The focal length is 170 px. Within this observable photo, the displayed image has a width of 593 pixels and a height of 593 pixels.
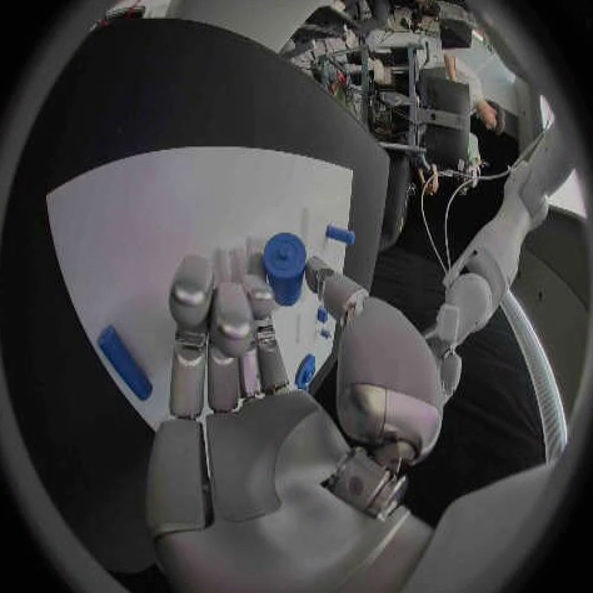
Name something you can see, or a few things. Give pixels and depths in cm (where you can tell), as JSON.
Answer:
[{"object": "cylinder", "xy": [284, 265]}, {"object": "board", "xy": [145, 234], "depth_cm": 7.8}, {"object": "blue bar", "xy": [125, 360]}]

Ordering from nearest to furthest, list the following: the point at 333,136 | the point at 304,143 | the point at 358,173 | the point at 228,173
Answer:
the point at 228,173
the point at 304,143
the point at 333,136
the point at 358,173

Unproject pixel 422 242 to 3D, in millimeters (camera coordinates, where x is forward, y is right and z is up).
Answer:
(2305, 2125, 725)

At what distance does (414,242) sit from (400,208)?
1696 mm

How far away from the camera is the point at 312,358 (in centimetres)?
33.8

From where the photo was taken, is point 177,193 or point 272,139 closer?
point 177,193

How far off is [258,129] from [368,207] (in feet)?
1.233

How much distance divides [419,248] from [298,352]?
303.9 centimetres

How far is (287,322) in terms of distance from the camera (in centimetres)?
23.9

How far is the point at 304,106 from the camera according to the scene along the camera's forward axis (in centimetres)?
14.7

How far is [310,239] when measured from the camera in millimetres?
222

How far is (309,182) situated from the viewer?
0.191 m

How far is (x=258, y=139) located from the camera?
0.404 ft

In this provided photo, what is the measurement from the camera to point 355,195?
1.052 ft

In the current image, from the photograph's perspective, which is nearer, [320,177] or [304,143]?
[304,143]

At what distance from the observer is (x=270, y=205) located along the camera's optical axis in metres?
0.156

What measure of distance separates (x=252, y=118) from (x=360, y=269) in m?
0.458

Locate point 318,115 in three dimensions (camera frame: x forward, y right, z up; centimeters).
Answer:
(16.8, 3.0, 18.8)
